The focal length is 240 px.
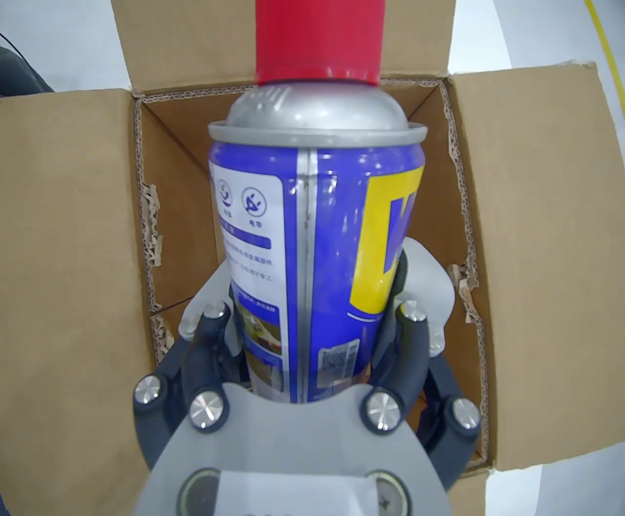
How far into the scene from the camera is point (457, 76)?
0.521 feet

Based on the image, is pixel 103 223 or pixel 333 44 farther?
pixel 103 223

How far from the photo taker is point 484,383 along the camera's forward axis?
0.161 meters

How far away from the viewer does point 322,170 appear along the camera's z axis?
0.177 ft

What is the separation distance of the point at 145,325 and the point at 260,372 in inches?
3.83

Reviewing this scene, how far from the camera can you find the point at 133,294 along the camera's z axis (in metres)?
0.148

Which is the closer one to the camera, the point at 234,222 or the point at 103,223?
the point at 234,222

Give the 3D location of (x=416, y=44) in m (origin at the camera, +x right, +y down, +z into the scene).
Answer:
(0.085, -0.149, 0.154)

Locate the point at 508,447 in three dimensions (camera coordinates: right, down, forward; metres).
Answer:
(0.156, 0.144, 0.153)

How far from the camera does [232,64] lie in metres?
0.153

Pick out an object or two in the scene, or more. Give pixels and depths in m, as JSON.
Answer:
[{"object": "spray can", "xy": [312, 205], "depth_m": 0.058}, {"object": "red cap", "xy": [317, 40], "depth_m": 0.054}]

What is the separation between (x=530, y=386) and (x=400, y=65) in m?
0.249

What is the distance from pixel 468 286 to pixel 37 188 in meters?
0.301

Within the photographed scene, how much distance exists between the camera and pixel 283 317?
0.077 m

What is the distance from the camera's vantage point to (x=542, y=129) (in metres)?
0.148

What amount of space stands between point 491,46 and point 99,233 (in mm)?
581

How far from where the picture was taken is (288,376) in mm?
91
